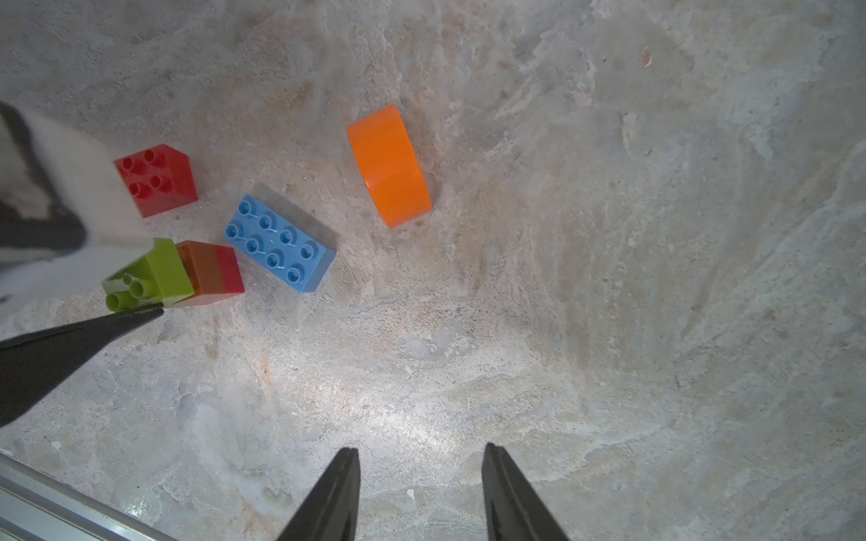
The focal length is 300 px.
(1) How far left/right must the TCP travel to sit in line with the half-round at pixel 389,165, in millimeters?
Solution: left by 19 mm
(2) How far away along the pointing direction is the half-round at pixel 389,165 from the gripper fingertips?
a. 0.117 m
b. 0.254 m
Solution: a
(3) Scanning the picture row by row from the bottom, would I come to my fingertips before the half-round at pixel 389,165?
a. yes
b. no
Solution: a
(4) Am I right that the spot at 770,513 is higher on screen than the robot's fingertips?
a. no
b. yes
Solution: a
